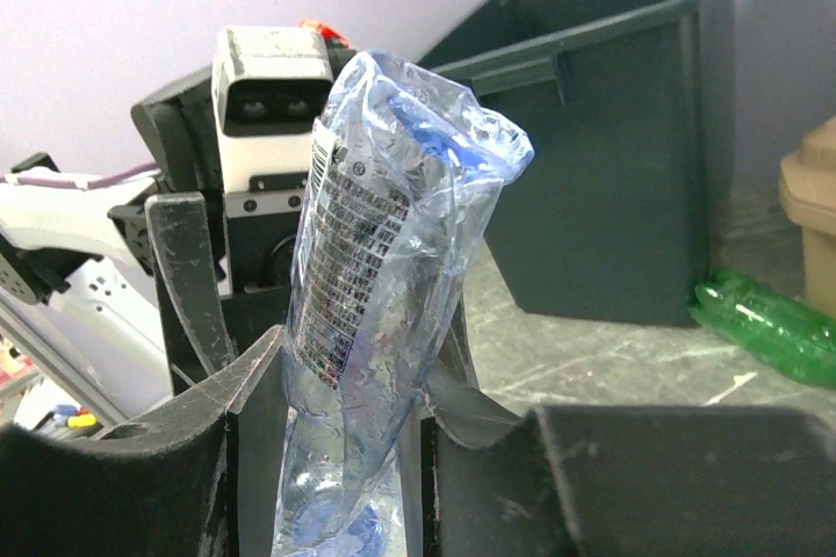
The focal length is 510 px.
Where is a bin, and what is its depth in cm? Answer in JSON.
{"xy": [816, 165], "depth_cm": 37.4}
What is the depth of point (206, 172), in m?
0.268
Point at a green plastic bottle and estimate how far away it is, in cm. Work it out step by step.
Position in the image: (768, 324)
Endpoints: (761, 359), (792, 299)
Size in the image = sqrt((792 - 761)**2 + (359 - 299)**2) = 68 px
Real size ~ 6.0 cm
Depth = focal length * real size / size in the image = 510 * 6.0 / 68 = 45.0 cm
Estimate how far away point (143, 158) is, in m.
0.731
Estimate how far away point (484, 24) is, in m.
0.626
